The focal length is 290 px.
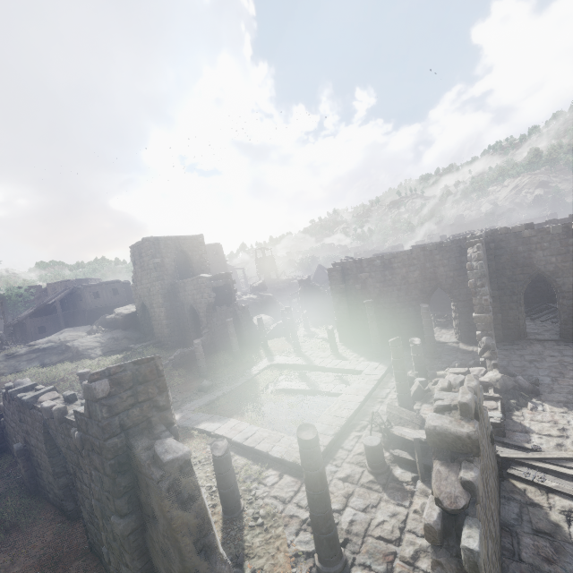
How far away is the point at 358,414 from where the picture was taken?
12938mm

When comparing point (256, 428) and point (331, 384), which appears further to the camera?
point (331, 384)

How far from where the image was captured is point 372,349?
70.9ft

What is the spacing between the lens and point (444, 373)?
13906mm

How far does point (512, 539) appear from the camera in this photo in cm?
660

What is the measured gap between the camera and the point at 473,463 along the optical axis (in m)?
4.42

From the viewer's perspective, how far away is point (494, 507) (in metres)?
6.30

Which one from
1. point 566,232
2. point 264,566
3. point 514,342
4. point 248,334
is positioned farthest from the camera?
point 248,334

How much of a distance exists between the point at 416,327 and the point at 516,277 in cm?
664

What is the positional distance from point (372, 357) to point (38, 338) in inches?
1538

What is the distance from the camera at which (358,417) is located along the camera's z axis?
1273cm

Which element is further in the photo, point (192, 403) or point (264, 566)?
point (192, 403)

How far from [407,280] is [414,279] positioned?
490 mm

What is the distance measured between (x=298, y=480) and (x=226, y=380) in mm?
11046

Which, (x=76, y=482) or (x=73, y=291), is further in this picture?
(x=73, y=291)

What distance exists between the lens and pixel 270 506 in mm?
8891

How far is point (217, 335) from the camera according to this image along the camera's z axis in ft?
82.5

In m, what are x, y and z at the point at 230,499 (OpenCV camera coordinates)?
(-1.69, 6.43, 8.66)

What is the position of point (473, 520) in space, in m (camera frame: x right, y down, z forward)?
(2.59, 3.25, 3.97)

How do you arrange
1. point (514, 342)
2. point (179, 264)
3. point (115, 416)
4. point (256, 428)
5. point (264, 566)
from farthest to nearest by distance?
point (179, 264) → point (514, 342) → point (256, 428) → point (264, 566) → point (115, 416)

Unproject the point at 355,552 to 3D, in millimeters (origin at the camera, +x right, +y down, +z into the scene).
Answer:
(1697, 6515, 7008)

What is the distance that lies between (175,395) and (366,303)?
1390 cm

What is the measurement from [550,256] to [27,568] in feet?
82.2
